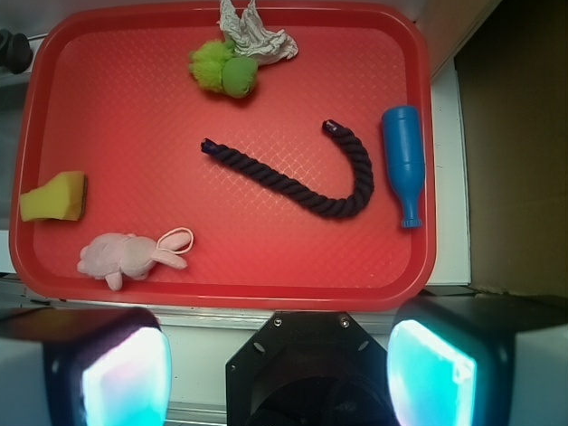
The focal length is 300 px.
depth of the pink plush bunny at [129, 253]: 256 mm
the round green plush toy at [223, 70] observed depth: 275 mm
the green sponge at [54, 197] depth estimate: 261 mm
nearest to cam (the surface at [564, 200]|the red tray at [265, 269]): The surface at [564, 200]
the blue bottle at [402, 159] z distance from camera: 275 mm
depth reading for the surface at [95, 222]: 287 mm
